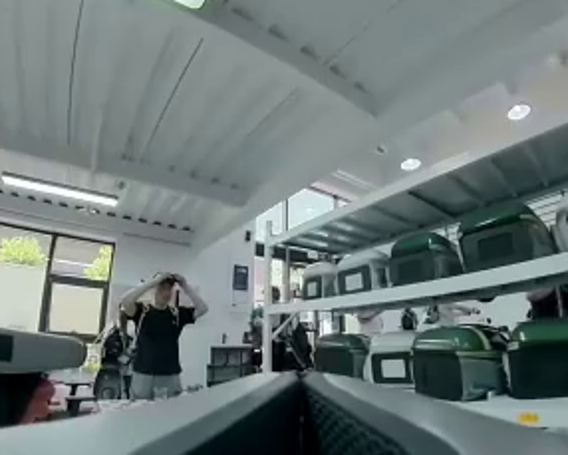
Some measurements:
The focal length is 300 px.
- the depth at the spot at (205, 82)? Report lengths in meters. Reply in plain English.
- Looks like 2.08 metres.
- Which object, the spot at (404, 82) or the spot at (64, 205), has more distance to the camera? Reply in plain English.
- The spot at (64, 205).
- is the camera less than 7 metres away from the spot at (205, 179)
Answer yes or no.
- yes
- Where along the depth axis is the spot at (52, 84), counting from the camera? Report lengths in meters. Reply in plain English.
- The spot at (52, 84) sits about 1.97 metres away.
